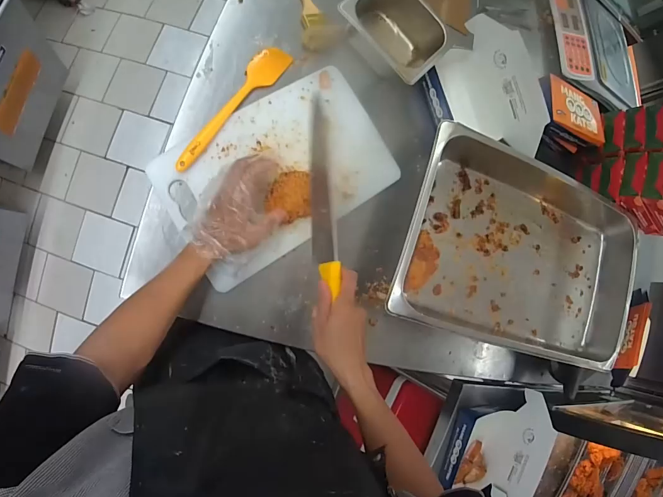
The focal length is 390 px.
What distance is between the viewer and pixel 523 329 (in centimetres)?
68.4

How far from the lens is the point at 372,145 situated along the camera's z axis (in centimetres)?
63.6

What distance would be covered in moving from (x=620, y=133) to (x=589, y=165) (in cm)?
11.4

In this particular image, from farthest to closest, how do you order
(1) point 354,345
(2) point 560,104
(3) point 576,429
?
(2) point 560,104 > (3) point 576,429 > (1) point 354,345

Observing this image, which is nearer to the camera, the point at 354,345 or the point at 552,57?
the point at 354,345

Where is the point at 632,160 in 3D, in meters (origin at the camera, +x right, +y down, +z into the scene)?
(0.644, -0.161, 0.619)

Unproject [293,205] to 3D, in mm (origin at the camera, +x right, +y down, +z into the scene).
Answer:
(-57, -63, 569)

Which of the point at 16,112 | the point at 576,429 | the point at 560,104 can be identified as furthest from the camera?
the point at 16,112

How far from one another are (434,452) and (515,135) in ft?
2.092

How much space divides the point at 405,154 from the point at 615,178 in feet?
1.556

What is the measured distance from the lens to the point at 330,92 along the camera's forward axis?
606 mm

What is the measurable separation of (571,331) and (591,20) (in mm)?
780

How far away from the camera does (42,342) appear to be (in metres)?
1.063

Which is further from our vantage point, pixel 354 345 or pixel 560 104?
pixel 560 104

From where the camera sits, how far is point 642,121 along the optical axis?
601mm

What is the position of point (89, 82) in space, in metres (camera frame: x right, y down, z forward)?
(-0.861, -0.592, 1.101)

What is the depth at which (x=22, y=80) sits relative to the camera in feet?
2.358

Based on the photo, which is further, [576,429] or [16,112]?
[16,112]

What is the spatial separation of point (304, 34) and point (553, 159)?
2.241 feet

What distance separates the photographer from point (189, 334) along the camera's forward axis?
0.547 metres

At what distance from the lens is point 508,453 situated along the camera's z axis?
0.667 metres

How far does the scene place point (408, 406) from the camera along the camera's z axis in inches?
39.04

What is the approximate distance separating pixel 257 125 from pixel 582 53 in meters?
0.837
